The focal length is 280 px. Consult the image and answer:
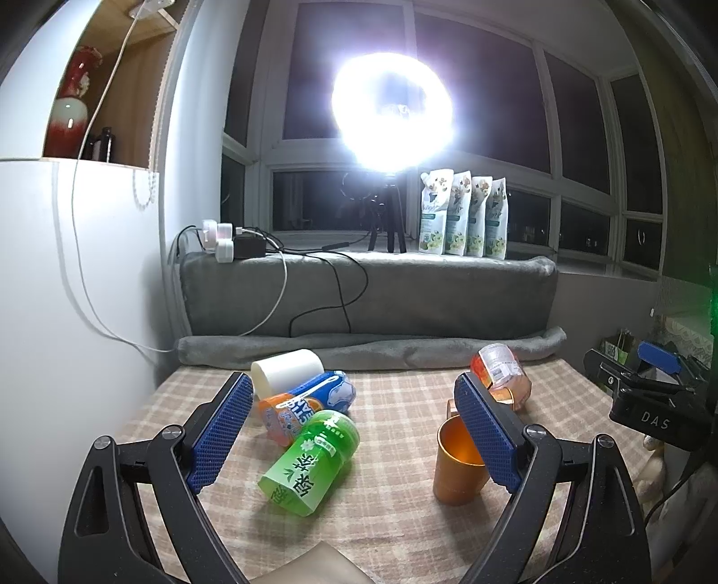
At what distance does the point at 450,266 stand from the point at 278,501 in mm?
472

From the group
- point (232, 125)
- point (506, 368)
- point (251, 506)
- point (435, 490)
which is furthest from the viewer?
point (232, 125)

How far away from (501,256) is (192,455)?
77.7cm

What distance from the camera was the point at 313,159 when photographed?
1121mm

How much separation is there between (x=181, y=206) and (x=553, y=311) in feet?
3.013

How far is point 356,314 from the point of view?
52.3cm

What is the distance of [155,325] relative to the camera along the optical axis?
0.459m

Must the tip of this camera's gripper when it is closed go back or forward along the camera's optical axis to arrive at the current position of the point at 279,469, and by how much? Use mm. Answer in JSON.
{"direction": "forward", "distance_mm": 81}

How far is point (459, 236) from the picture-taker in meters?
0.671

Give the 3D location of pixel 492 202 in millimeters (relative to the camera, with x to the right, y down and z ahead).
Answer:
(385, -267, 666)

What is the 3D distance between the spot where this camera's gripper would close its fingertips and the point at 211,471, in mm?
81

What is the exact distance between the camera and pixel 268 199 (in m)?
1.168

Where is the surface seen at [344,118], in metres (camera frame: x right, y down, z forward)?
(-0.019, -0.380, 0.493)

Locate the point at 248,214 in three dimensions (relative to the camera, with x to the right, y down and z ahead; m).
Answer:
(-0.466, -0.376, 1.123)

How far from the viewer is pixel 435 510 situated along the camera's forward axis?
21.3cm

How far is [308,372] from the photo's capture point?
0.387 m

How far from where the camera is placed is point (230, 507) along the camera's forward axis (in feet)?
0.666

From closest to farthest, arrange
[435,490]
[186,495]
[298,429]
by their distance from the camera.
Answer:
[186,495] < [435,490] < [298,429]

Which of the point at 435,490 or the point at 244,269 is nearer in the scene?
the point at 435,490

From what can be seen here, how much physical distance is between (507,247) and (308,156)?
109.9 cm

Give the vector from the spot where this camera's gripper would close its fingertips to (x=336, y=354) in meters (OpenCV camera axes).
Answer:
(-0.032, 0.065, 0.360)

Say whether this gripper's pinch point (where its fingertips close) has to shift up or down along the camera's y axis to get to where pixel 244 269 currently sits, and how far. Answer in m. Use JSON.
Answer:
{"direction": "up", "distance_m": 0.091}

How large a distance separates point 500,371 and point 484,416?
0.322 m

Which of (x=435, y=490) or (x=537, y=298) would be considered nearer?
(x=435, y=490)

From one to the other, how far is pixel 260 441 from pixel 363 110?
2.111 ft

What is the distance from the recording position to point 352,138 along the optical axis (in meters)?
0.515

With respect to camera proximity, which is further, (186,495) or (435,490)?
(435,490)
